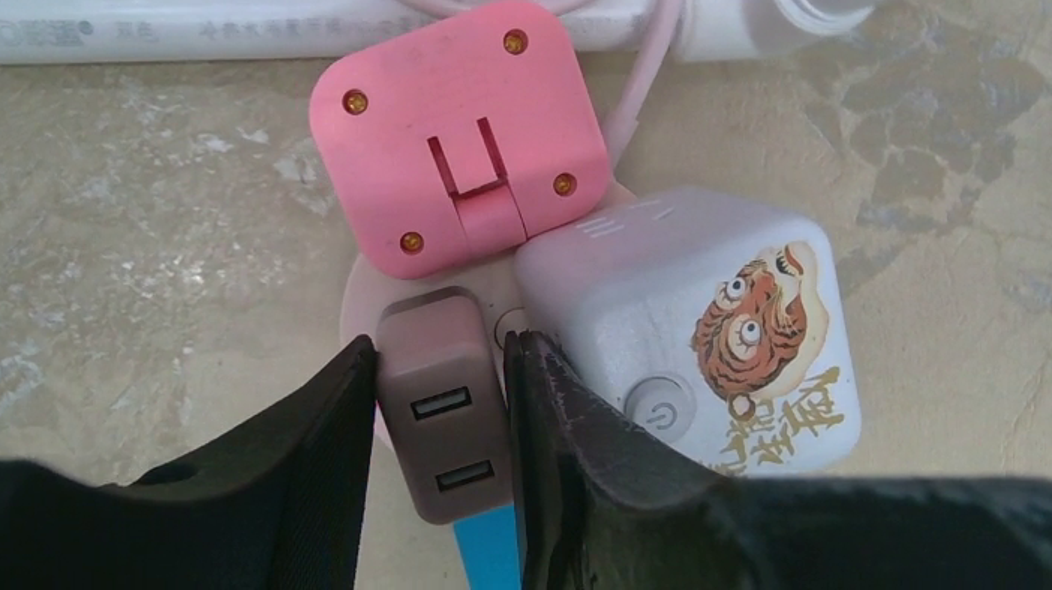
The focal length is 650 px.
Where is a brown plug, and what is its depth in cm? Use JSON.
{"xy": [447, 418], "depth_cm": 13.2}
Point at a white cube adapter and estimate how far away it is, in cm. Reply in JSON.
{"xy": [699, 322], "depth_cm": 12.4}
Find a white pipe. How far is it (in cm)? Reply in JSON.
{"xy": [69, 14], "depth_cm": 16.3}
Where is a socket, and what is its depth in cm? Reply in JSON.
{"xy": [357, 303], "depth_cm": 18.4}
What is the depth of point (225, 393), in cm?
20.2
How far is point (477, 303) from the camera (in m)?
0.165
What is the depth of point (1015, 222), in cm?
24.0
